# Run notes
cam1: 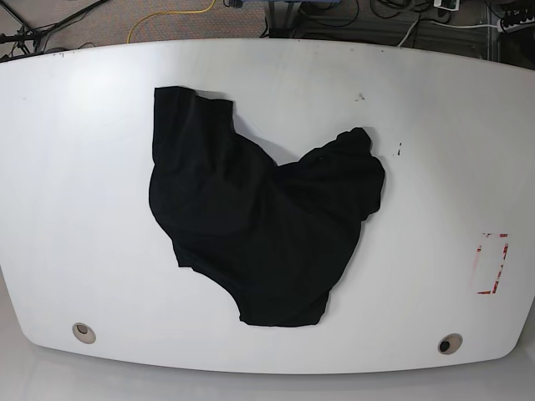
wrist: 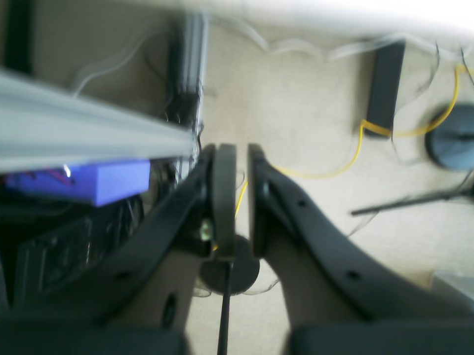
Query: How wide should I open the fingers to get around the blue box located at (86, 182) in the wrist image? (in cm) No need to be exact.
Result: 3 cm
